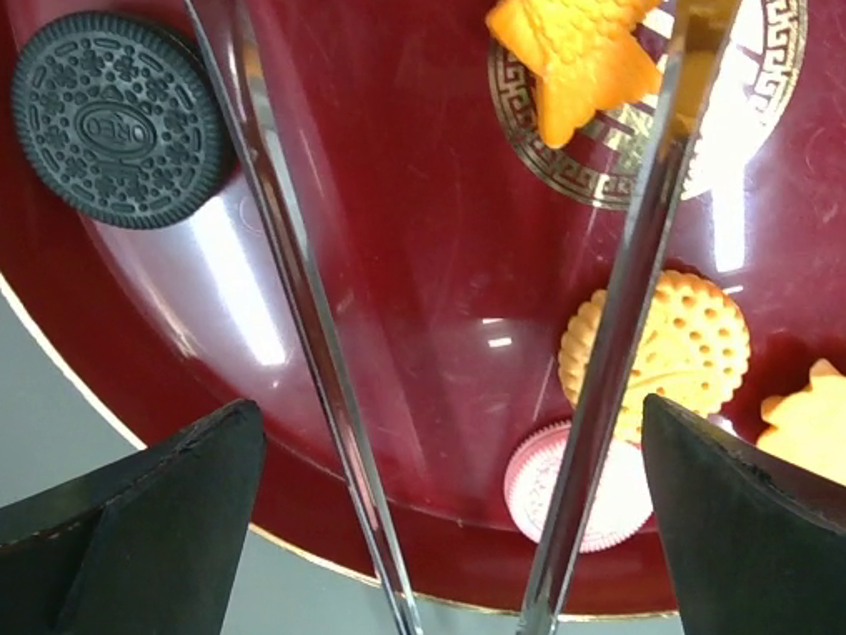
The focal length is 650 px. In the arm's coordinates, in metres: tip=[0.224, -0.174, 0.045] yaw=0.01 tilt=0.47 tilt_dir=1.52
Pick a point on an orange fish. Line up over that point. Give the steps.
Orange fish: at (587, 15)
Going straight down, the gripper lands at: (446, 357)
Gap right in the picture ≈ 0.028 m
Gap up in the picture ≈ 0.083 m
Picture right, in the arm's axes = (cos(yaw), sin(yaw)) = (cos(0.01), sin(0.01)) = (1.000, 0.010)
Picture up, in the arm's axes = (-sin(yaw), cos(yaw)) = (-0.010, 1.000)
Move = gap right × picture right + gap up × picture up = 0.028 × (1.000, 0.010) + 0.083 × (-0.010, 1.000) = (0.027, 0.083) m
Target = tip + move = (0.224, -0.174) + (0.027, 0.083) = (0.251, -0.091) m
Distance to move = √(0.027² + 0.083²) = 0.087 m
Lined up before moving (within 0.02 m)? 0.087 ≥ 0.02, so no
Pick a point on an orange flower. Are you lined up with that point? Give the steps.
Orange flower: at (840, 424)
Going straight down, the gripper lands at: (446, 357)
Gap right in the picture ≈ 0.104 m
Gap up in the picture ≈ -0.015 m
Picture right, in the arm's axes = (cos(yaw), sin(yaw)) = (cos(0.01), sin(0.01)) = (1.000, 0.010)
Picture up, in the arm's axes = (-sin(yaw), cos(yaw)) = (-0.010, 1.000)
Move = gap right × picture right + gap up × picture up = 0.104 × (1.000, 0.010) + (-0.015) × (-0.010, 1.000) = (0.104, -0.014) m
Target = tip + move = (0.224, -0.174) + (0.104, -0.014) = (0.328, -0.188) m
Distance to move = √(0.104² + (-0.014)²) = 0.105 m
Lined up (within 0.02 m)? 0.105 ≥ 0.02, so no
